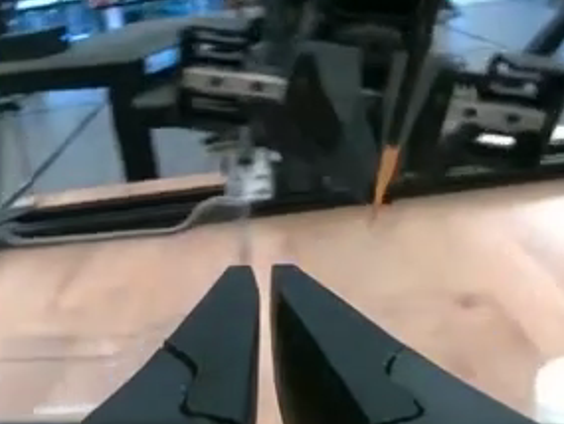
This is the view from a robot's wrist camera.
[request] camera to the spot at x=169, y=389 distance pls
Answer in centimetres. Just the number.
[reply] 6.5
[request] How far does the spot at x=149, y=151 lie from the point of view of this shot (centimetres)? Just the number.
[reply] 115.1
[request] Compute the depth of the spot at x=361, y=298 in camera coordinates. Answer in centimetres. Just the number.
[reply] 52.6
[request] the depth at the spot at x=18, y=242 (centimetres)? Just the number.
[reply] 68.4
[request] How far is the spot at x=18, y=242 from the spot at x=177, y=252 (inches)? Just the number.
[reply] 7.5
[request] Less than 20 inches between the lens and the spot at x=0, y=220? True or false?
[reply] false
